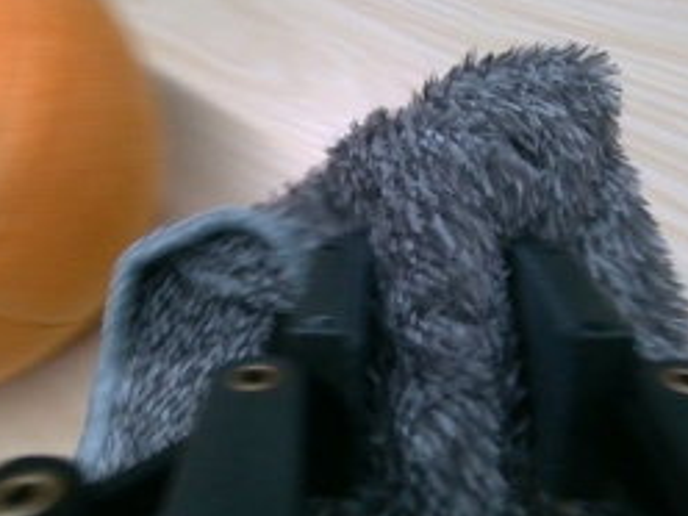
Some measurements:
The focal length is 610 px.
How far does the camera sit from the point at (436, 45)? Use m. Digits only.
0.226
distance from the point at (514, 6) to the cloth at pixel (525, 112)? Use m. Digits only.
0.160
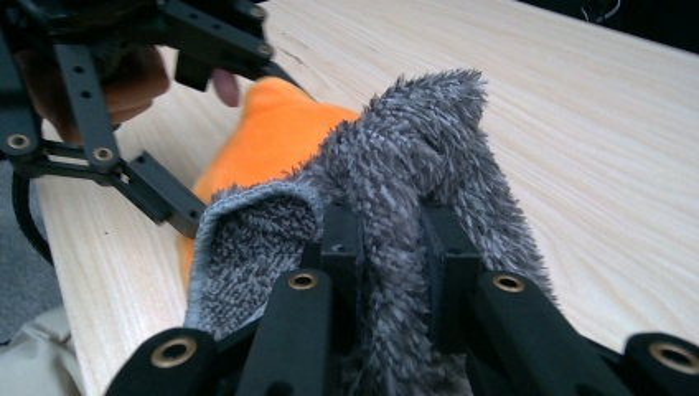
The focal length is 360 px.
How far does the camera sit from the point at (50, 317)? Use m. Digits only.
0.307
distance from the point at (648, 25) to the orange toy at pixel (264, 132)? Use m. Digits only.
1.866
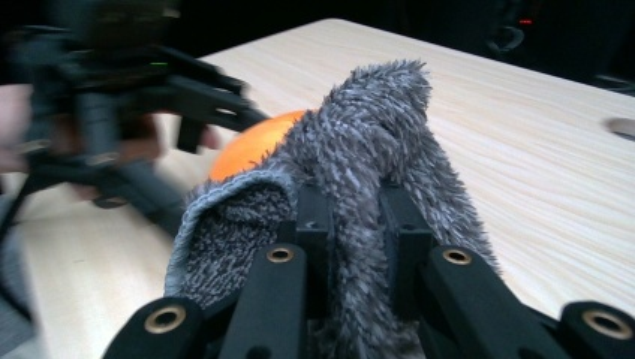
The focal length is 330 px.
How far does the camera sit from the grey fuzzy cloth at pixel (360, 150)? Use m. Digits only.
0.090
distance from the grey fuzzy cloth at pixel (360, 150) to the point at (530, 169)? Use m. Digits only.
0.286
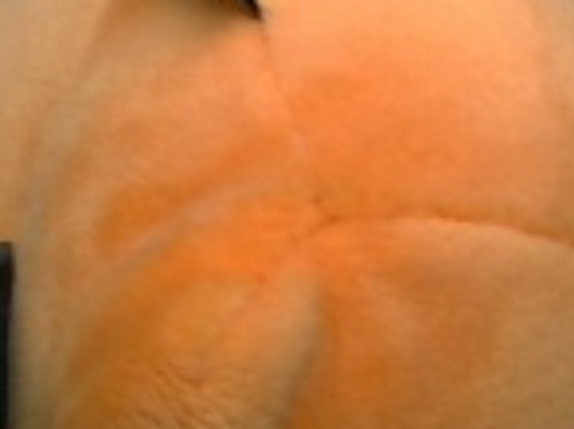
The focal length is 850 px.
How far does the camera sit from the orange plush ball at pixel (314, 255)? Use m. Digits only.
0.071
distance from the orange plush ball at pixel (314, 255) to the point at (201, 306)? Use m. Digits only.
0.010
